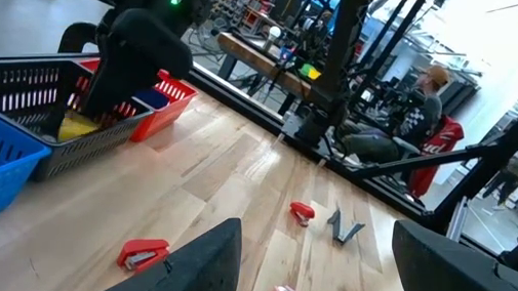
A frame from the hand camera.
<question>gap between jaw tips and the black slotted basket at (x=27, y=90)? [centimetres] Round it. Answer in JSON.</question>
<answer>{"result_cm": 38}</answer>
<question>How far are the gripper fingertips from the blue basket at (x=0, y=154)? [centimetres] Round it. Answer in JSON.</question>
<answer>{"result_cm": 27}</answer>
